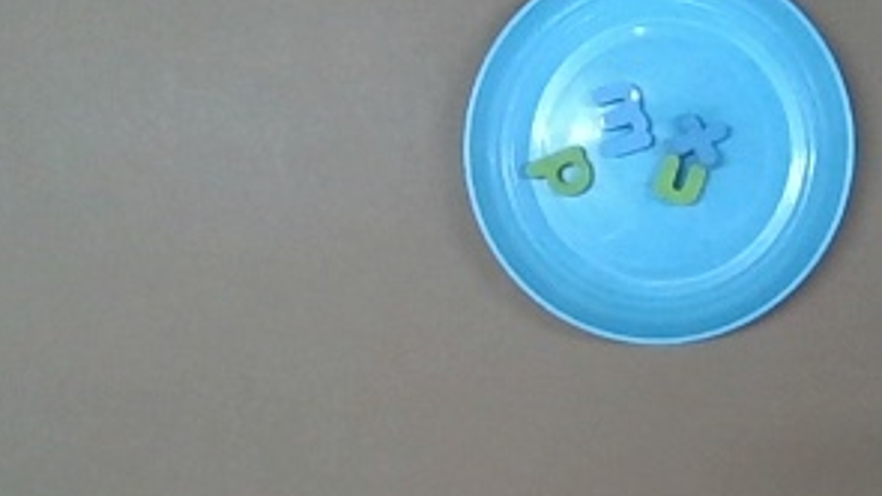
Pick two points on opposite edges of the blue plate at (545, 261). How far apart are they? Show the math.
Physical span: about 20.3 cm
Edge pixels: (461, 149), (856, 149)
Span in pixels = 856 - 461 = 395 px
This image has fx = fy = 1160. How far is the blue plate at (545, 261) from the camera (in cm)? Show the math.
Depth = focal length * physical span / span in pixels = 1160 * 20.3 / 395 = 59.6 cm
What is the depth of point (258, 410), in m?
0.644
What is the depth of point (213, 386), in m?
0.644
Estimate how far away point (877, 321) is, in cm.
62.1
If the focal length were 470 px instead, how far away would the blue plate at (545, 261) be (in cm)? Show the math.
Depth = focal length * physical span / span in pixels = 470 * 20.3 / 395 = 24.2 cm
